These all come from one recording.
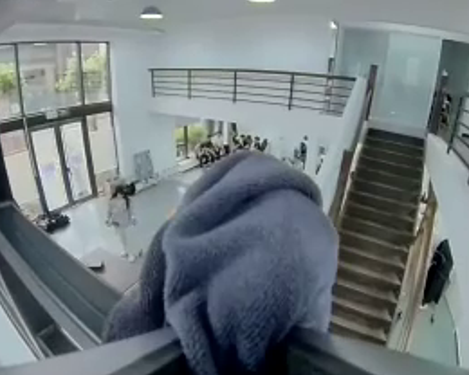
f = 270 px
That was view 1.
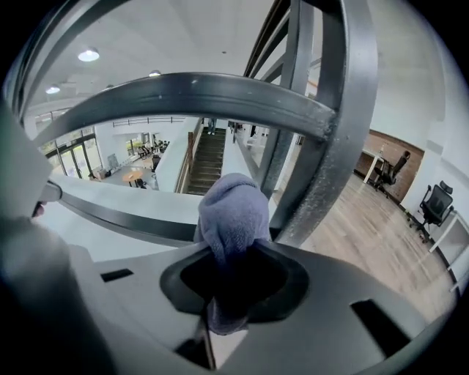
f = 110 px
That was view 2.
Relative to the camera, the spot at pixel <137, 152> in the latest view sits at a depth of 7.71 m.
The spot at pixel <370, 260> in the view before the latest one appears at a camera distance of 3.86 m.
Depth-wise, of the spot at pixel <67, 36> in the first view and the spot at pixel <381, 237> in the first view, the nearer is the spot at pixel <381, 237> in the first view.
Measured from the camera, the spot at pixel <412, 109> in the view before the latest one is 6.06 m away.
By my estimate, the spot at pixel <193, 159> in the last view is 4.35 m from the camera.
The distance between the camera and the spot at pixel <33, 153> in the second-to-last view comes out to 6.04 m.
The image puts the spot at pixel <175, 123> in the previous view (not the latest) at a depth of 9.66 m.
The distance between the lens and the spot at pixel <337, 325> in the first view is 3.47 m.
